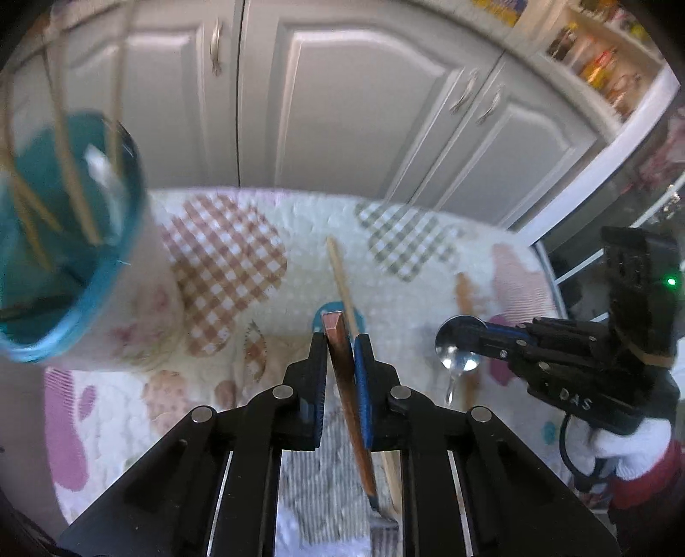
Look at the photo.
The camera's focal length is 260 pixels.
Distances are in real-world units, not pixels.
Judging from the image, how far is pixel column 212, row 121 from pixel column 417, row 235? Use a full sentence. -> The straight-line distance between pixel column 212, row 121 and pixel column 417, row 235 is 44.1 centimeters.
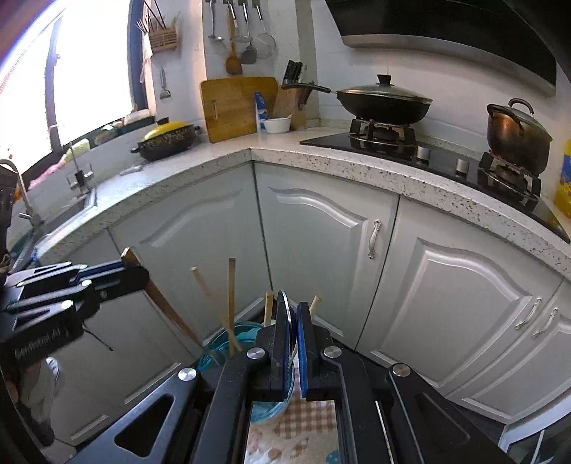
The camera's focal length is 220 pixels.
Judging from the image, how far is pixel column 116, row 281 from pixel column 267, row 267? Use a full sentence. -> The straight-line distance between pixel column 116, row 281 and pixel column 267, row 267 is 81.7 centimeters.
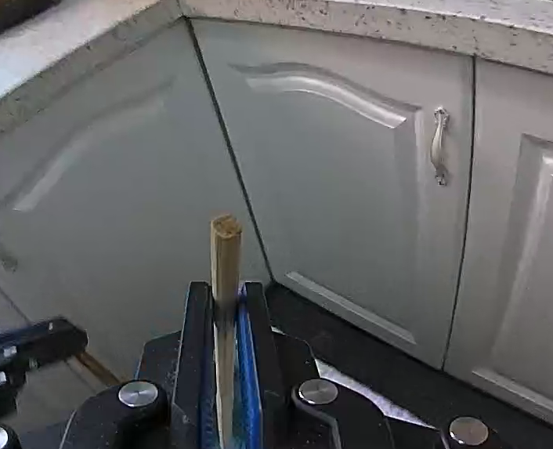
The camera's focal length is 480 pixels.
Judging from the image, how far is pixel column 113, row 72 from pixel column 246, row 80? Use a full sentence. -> The straight-line distance between pixel column 113, row 72 and pixel column 246, row 80 is 20.0 centimeters.
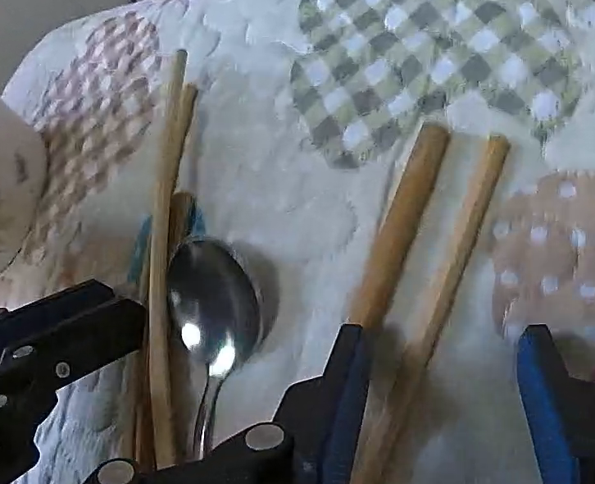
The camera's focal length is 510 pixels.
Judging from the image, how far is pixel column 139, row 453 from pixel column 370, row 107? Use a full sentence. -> The straight-line distance between pixel column 139, row 453 and pixel column 370, row 107 is 14.0 centimeters.
